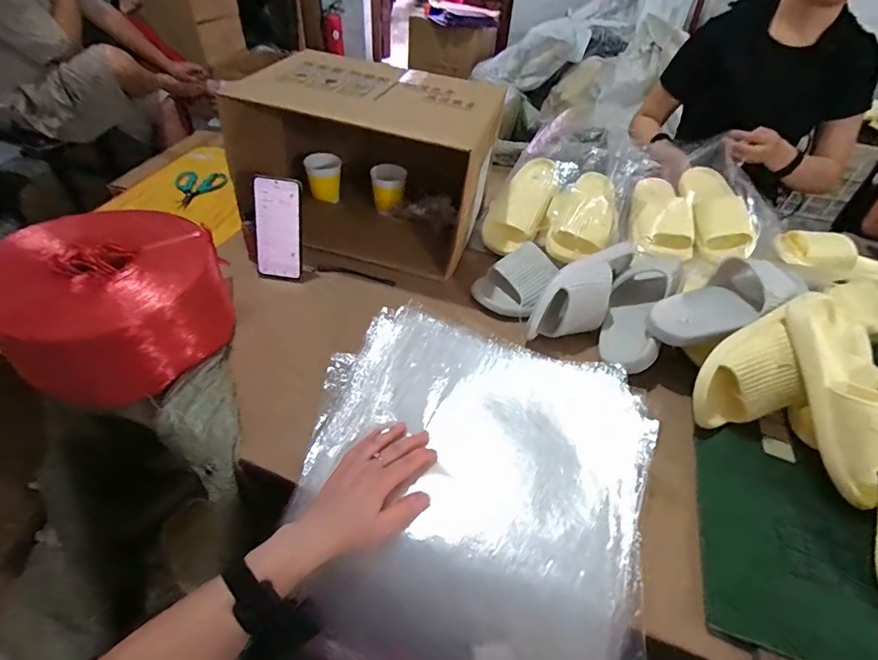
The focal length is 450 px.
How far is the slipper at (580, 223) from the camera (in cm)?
85.0
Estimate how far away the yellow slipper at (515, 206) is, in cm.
87.8
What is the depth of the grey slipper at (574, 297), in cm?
71.1
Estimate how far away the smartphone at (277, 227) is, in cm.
72.2
